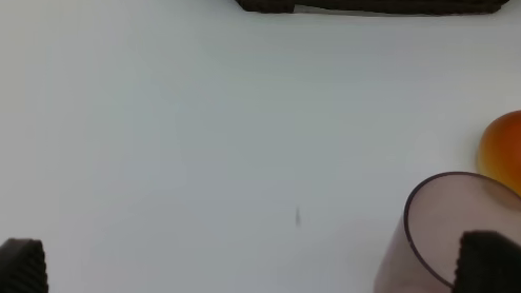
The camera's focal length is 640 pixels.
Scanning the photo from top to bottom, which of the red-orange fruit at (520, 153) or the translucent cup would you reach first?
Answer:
The red-orange fruit.
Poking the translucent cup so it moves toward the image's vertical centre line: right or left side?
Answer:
Right.
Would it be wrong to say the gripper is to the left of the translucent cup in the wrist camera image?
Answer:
No.
